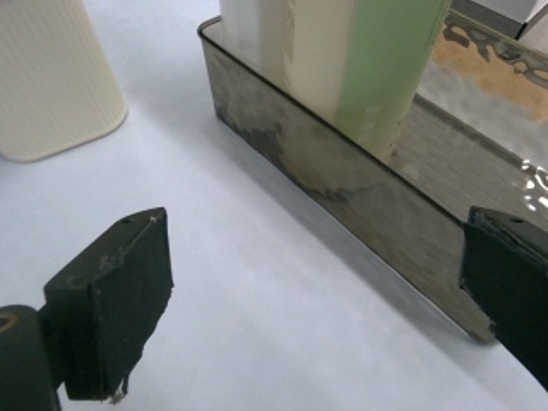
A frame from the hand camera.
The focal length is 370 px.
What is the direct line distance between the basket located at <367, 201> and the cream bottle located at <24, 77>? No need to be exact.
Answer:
22 centimeters
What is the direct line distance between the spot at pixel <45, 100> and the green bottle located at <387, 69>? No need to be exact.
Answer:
22 centimeters
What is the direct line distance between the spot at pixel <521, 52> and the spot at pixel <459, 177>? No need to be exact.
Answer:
9 centimeters
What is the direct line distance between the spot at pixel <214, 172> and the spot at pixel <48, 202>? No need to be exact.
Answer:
12 centimeters
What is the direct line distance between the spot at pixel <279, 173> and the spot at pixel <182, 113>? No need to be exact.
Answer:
10 centimeters
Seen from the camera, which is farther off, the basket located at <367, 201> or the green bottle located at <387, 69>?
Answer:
the basket
